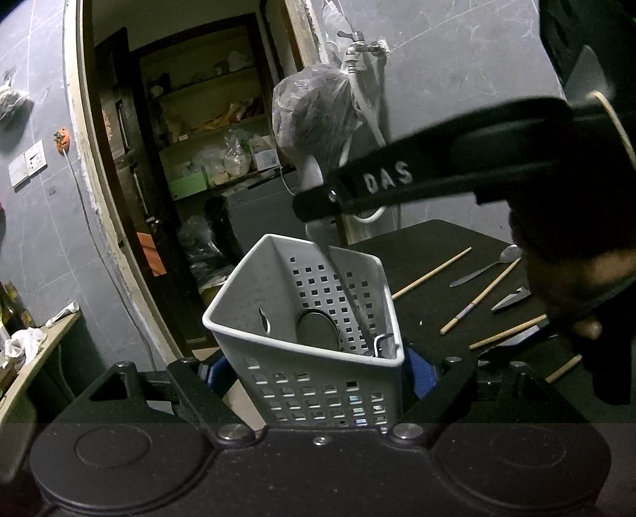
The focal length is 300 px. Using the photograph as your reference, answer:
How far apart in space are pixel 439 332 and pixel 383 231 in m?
0.655

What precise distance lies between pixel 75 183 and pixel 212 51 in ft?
5.329

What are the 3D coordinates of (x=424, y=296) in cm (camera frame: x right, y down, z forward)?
(14.8, 3.0, 41.7)

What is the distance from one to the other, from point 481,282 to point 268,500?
0.444m

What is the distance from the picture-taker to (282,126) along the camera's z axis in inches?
25.97

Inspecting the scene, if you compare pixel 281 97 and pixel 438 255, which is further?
pixel 281 97

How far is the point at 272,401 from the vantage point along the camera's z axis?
134 millimetres

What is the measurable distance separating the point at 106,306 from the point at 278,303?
876 millimetres

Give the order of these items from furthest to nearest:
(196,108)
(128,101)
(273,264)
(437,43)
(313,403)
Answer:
1. (196,108)
2. (128,101)
3. (437,43)
4. (273,264)
5. (313,403)

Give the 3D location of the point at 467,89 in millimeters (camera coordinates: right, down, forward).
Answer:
(274, -352, 436)

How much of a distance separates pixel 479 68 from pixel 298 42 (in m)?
0.609

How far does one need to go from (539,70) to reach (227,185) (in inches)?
76.30

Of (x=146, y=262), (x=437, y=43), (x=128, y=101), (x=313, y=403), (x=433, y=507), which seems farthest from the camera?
(x=128, y=101)

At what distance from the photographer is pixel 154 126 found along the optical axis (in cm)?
162.5

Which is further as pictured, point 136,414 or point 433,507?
point 136,414

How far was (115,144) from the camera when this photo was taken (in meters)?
1.240

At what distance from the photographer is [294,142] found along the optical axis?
26.48 inches

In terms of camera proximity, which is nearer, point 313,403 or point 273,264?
point 313,403

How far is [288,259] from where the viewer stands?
0.212m

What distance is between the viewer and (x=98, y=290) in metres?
0.744

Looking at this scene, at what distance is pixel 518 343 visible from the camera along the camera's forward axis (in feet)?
0.893

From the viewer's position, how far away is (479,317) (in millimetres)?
337

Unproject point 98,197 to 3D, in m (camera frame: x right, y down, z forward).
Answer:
(-0.662, -0.232, 0.676)
